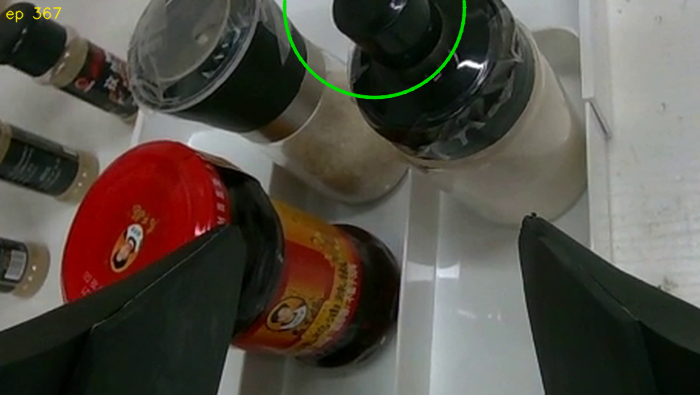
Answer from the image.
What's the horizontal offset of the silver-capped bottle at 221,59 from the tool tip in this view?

Left by 5.4 cm

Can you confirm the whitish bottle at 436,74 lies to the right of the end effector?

Yes

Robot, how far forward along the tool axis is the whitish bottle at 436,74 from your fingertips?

5.1 cm

